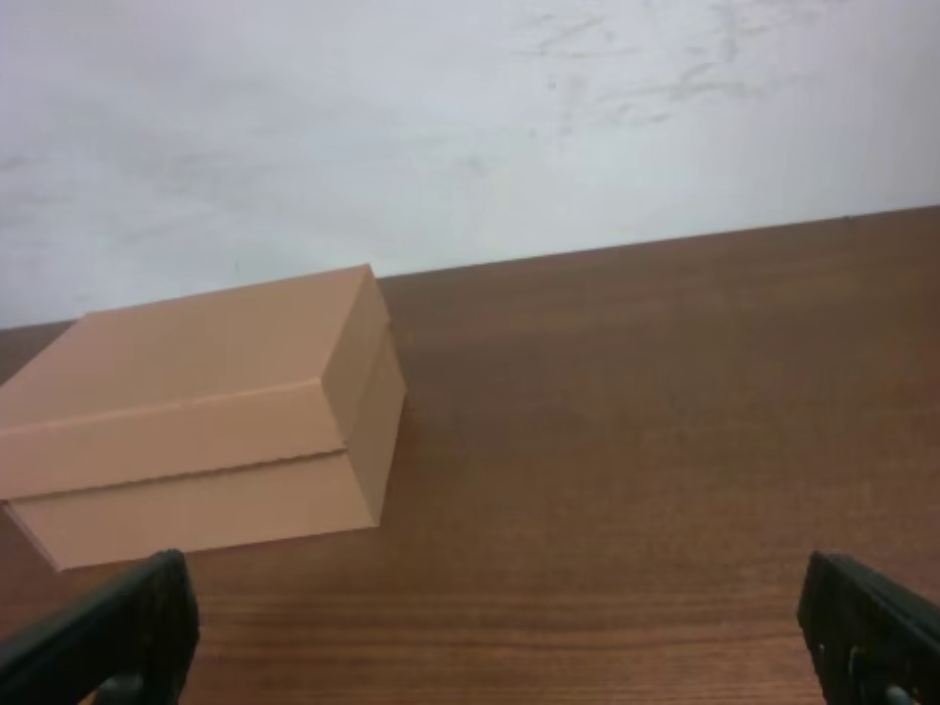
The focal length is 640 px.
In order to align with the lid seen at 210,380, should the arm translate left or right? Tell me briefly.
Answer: Looks like left.
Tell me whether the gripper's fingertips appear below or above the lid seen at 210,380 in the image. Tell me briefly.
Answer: In the image, the gripper's fingertips are below the lid seen at 210,380.
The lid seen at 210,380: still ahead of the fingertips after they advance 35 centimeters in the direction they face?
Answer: no
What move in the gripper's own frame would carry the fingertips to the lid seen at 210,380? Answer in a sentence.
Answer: The gripper should go 14.4 centimeters to the left, 7.0 centimeters down and 20.2 centimeters forward.
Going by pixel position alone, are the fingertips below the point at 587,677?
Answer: No.
